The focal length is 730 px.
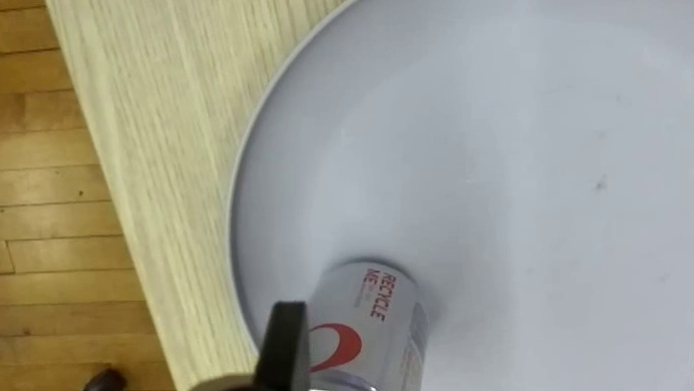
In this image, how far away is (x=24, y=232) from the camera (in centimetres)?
116.9

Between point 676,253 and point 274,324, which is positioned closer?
point 274,324

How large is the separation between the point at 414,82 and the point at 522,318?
119mm

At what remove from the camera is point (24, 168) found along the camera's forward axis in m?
1.135

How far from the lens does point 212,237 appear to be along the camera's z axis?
0.343m

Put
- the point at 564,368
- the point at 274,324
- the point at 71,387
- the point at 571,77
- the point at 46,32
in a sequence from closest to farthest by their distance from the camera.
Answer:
the point at 274,324, the point at 571,77, the point at 564,368, the point at 46,32, the point at 71,387

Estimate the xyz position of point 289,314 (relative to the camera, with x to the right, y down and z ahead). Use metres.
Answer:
(-0.012, 0.024, 0.146)

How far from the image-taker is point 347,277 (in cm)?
32.3

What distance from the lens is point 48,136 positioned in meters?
1.113

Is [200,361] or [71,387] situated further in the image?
[71,387]

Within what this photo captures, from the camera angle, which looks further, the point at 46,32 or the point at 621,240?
the point at 46,32

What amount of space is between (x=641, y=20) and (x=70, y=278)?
3.526ft

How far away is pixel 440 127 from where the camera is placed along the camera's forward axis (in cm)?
31.0

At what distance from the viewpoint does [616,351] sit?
1.080ft

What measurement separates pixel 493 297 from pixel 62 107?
3.031 ft

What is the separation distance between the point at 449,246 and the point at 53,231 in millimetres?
977

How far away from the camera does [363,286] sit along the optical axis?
1.032 feet

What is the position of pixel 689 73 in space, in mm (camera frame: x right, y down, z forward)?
(135, -48, 288)

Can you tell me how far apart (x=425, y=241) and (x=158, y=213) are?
4.91 inches

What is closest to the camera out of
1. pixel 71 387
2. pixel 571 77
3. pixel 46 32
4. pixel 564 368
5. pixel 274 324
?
pixel 274 324

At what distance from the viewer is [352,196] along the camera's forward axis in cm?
32.4

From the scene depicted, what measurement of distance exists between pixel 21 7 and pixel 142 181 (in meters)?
0.847

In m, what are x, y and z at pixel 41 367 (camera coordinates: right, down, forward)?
(-0.521, 0.295, 1.243)
